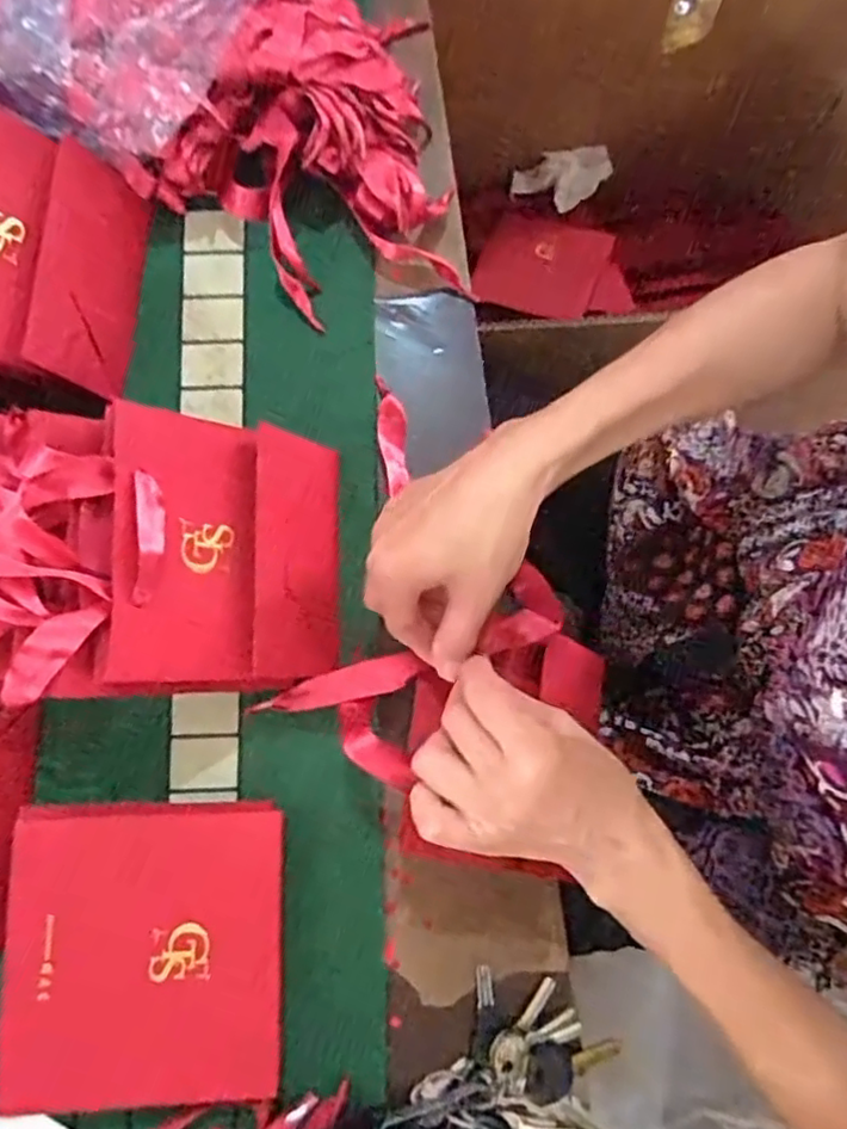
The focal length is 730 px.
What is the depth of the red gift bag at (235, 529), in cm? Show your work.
Edge pixels: (216, 422), (216, 690)
True size ≈ 14.4 cm
Size in pixels = 690 - 422 = 268 px
Depth = focal length · true size / size in pixels = 730 · 14.4 / 268 = 39.2 cm
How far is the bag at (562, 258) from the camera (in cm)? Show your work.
Edge pixels: (475, 266), (633, 306)
True size ≈ 19.8 cm
Size in pixels = √((633 - 475)² + (306 - 266)²) = 163 px
Depth = focal length · true size / size in pixels = 730 · 19.8 / 163 = 88.7 cm
